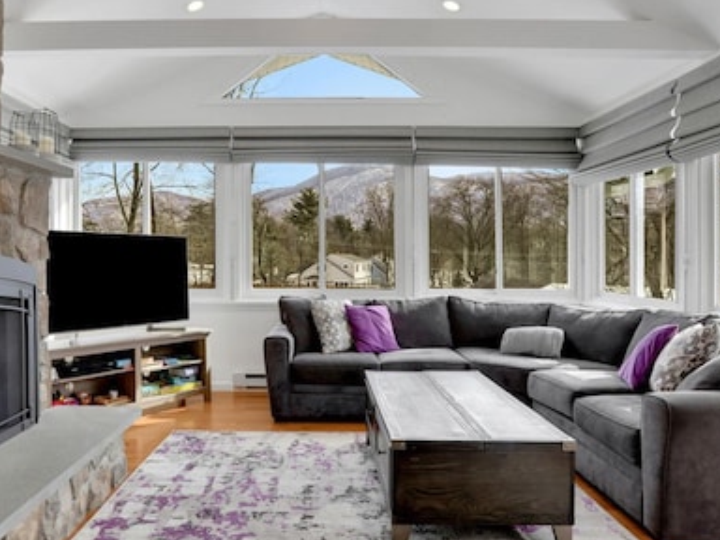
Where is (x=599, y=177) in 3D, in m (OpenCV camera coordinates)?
(1.95, -0.76, 5.08)

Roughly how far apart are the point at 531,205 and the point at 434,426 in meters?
3.59

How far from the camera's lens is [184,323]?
518cm

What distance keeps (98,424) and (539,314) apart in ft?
11.7

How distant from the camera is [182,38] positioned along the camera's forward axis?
348 centimetres

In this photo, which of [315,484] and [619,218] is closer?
[315,484]

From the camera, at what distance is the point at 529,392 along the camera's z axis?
12.8ft

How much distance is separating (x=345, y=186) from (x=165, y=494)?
3.31 m

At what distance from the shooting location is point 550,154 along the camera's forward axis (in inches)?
211

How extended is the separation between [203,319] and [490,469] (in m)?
3.43

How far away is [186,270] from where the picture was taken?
477 cm

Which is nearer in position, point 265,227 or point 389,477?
point 389,477

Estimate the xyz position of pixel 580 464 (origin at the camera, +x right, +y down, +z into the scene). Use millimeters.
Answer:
(1136, 1007, 3205)

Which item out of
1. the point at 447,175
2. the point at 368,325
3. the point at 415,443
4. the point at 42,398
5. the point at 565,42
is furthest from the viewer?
the point at 447,175

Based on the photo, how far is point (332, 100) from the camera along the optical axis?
207 inches

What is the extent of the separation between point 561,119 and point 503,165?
63cm

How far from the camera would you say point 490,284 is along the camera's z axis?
5589mm

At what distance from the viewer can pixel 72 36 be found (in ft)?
11.2

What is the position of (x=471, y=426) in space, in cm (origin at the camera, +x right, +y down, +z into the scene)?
(45, 64, 251)

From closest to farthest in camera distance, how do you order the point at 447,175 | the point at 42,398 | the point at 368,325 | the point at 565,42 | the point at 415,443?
the point at 415,443 < the point at 42,398 < the point at 565,42 < the point at 368,325 < the point at 447,175

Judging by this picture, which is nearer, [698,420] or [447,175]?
[698,420]

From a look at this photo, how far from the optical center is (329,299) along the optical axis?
17.2 ft

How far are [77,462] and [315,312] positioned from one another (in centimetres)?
255
